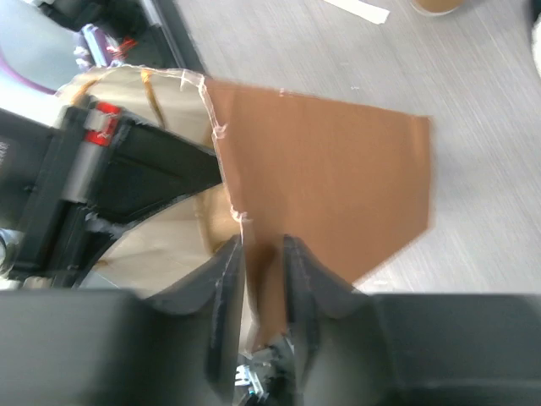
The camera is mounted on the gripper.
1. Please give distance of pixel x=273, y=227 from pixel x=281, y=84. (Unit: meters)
approximately 0.346 m
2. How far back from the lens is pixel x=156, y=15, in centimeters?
approximately 51.0 cm
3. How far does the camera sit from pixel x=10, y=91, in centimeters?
approximately 61.4 cm
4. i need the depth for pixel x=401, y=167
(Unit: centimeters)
approximately 28.1 cm
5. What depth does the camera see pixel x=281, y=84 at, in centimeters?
approximately 45.2 cm
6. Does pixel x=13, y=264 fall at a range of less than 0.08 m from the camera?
no
